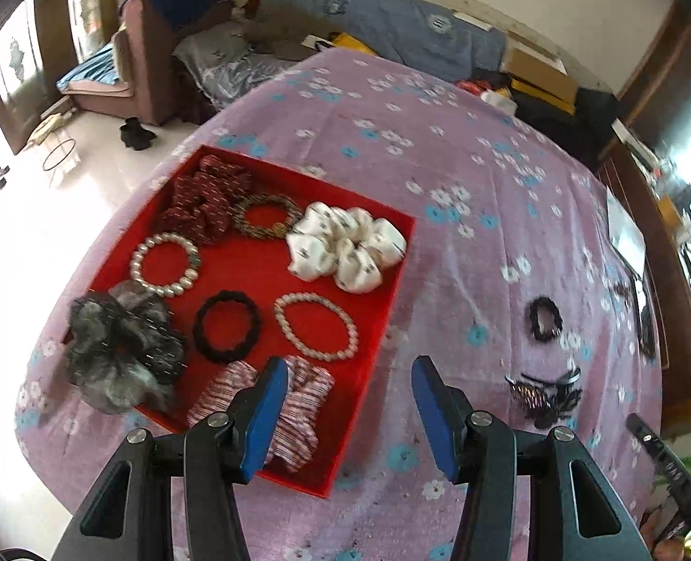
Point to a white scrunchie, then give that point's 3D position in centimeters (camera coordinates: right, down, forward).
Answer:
[348,251], at (0.3, -2.3, 23.1)

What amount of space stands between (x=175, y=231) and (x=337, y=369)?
0.619ft

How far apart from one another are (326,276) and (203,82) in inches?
58.50

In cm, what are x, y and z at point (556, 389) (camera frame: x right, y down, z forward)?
(20.4, 10.4, 21.2)

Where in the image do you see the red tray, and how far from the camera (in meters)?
(377, 341), 0.203 meters

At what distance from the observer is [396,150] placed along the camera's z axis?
0.352 meters

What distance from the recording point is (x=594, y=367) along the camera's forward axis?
261mm

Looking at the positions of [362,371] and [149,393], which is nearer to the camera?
[149,393]

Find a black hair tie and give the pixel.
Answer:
(227, 326)

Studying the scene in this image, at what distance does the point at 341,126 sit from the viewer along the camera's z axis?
35.7cm

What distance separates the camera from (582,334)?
280 millimetres

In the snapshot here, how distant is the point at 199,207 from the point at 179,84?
1681mm

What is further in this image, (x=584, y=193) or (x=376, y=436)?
(x=584, y=193)

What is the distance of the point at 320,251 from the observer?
225 millimetres

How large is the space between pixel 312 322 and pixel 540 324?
0.253 m

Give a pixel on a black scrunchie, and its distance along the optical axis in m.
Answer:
[545,319], 0.277 m

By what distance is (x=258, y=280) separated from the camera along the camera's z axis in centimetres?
23.5

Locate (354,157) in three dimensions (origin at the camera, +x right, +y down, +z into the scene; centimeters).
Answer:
(1.1, -14.9, 33.0)

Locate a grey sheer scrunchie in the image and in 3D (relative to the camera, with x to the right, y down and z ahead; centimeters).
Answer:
[117,350], at (-15.0, 4.5, 14.3)

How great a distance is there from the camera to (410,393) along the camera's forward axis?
0.714ft

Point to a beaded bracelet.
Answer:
(266,216)

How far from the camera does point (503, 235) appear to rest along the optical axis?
0.321 metres

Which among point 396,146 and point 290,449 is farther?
point 396,146
